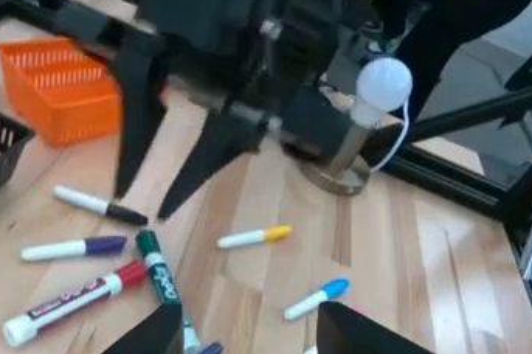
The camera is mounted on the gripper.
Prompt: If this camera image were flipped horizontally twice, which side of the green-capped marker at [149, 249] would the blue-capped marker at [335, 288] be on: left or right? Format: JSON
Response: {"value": "right"}

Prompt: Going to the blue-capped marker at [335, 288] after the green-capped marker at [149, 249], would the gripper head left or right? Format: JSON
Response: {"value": "right"}

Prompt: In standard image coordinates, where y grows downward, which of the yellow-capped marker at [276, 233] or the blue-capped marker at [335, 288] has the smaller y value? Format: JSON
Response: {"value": "the yellow-capped marker"}

